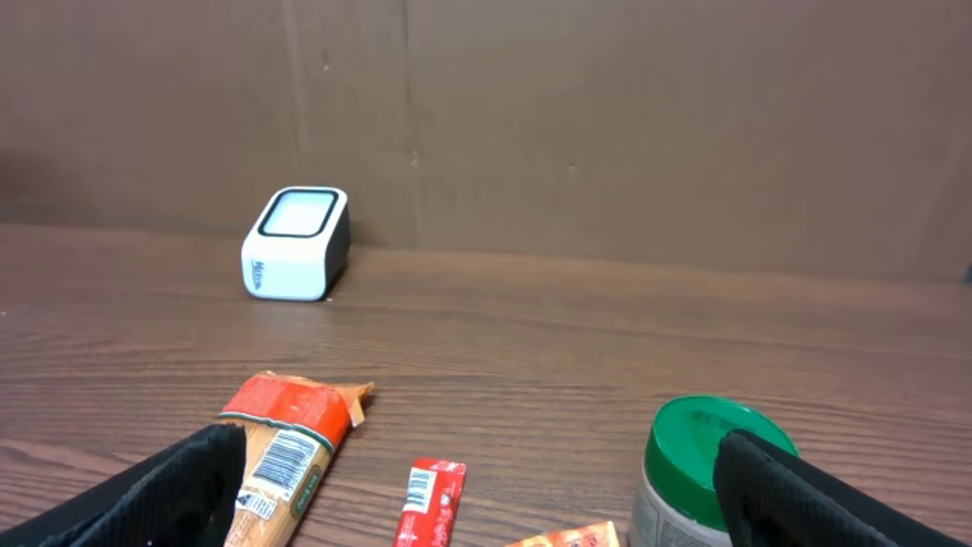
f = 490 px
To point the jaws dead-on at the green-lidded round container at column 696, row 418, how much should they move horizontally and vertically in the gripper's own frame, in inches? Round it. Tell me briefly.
You'd move 4 inches right and 4 inches down.

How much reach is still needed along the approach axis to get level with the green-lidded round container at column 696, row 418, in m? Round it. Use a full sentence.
Moving straight along its axis, the tool tip reaches the level of the green-lidded round container at column 696, row 418 after 0.12 metres.

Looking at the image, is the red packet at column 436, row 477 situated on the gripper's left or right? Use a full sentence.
Relative to my fingers, the red packet at column 436, row 477 is on my left.

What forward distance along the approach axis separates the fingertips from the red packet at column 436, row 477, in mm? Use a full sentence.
The fingertips would draw even with the red packet at column 436, row 477 after a forward move of 151 millimetres.

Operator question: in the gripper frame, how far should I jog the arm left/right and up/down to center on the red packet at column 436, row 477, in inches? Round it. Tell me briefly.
The gripper should go 1 inch left and 7 inches down.

